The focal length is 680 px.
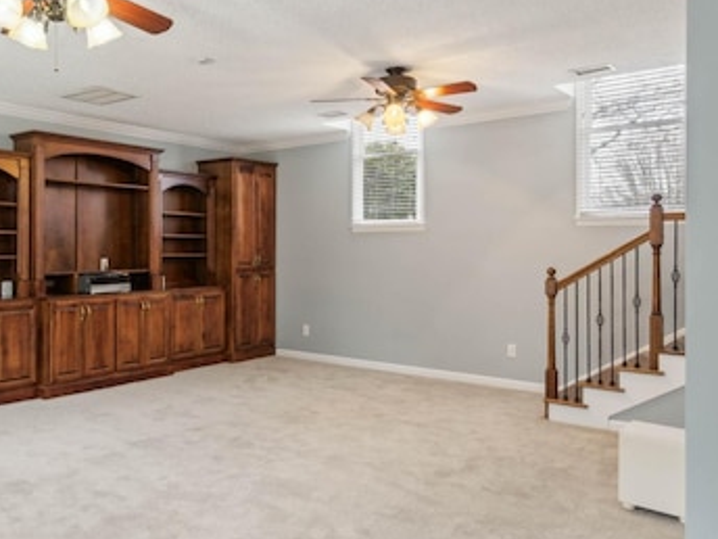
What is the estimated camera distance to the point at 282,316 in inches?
322

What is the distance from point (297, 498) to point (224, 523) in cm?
47

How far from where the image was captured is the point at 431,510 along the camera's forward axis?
3.45m

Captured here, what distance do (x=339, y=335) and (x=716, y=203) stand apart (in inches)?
204

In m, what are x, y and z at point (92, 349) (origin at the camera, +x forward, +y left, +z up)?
(6.08, 2.47, -0.74)

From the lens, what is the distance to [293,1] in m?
3.51

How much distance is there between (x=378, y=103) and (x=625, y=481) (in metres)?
3.16

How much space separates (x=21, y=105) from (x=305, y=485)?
14.5 ft

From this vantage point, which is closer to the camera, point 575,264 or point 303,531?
point 303,531

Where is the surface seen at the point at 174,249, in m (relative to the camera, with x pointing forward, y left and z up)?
(7.73, 2.17, 0.23)

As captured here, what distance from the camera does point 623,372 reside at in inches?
200

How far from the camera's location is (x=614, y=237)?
585 cm

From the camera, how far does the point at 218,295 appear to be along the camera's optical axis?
24.4 feet

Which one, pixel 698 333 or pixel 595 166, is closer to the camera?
pixel 698 333

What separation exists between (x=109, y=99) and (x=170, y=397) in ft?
8.73

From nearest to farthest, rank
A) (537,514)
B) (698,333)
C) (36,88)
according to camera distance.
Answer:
(698,333)
(537,514)
(36,88)

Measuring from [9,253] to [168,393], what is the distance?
6.42 ft

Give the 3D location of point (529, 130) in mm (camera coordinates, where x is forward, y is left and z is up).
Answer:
(6256, -1517, 1258)

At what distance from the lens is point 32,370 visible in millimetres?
5702

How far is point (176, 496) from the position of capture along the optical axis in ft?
11.6

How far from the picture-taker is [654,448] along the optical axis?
347cm

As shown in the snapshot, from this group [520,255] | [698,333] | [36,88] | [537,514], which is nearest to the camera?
[698,333]
